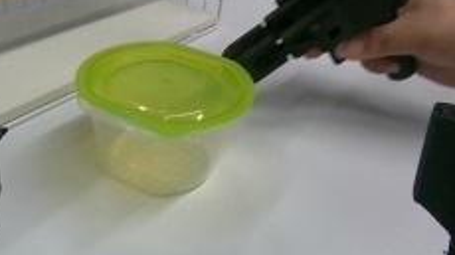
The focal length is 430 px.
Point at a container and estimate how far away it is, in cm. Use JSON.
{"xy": [167, 95], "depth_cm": 27.8}
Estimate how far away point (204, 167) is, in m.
0.26
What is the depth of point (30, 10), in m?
0.46
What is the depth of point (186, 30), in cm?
46.0
